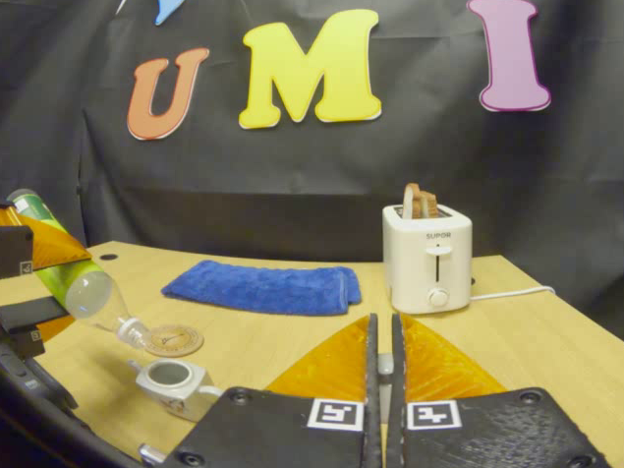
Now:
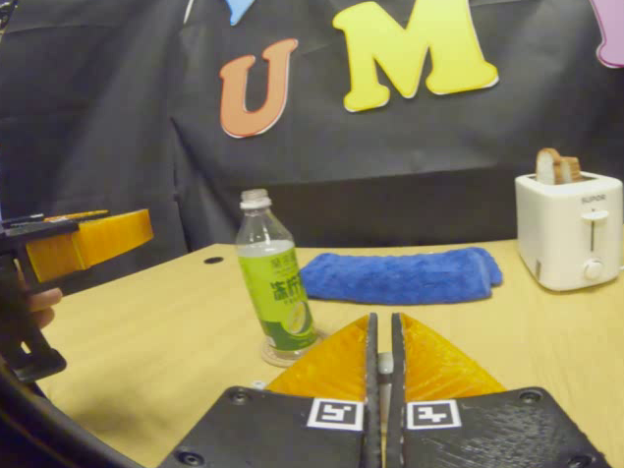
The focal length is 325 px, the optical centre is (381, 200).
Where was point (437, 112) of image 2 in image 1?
[321, 138]
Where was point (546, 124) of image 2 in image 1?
[421, 159]
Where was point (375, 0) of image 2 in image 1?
[286, 22]
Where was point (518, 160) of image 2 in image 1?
[389, 191]
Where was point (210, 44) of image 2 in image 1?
[133, 41]
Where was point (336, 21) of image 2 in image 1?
[246, 37]
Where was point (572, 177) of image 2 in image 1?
[430, 212]
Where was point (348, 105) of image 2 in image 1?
[242, 122]
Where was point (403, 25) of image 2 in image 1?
[305, 50]
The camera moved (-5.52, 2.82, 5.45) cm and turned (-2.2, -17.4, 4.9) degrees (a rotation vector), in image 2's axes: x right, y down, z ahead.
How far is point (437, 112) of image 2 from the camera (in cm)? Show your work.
Match in image 1: (321, 138)
Lens distortion: too large to triangulate
Estimated depth ≈ 68.0 cm
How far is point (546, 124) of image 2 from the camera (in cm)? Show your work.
Match in image 1: (421, 159)
Lens distortion: too large to triangulate
Estimated depth ≈ 58.6 cm
